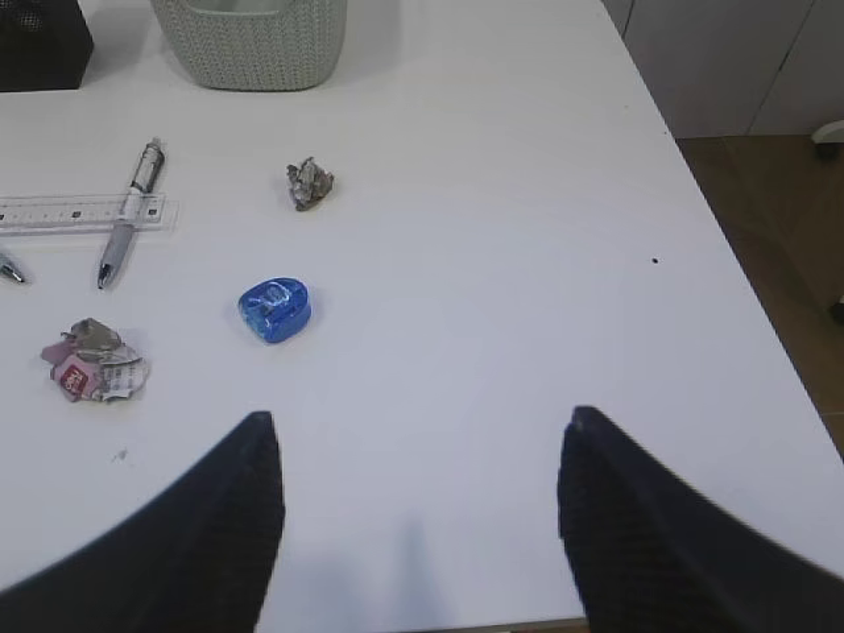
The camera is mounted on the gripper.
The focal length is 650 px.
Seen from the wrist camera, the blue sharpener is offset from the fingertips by 8.2 centimeters left.
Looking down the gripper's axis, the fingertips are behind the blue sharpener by 25.1 centimeters.
